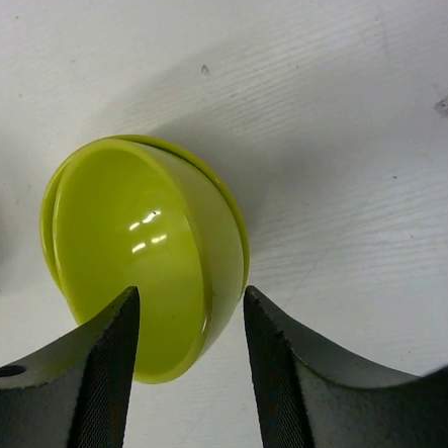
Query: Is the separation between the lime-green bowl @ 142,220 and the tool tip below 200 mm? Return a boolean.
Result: True
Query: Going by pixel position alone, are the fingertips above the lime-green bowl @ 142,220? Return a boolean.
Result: False
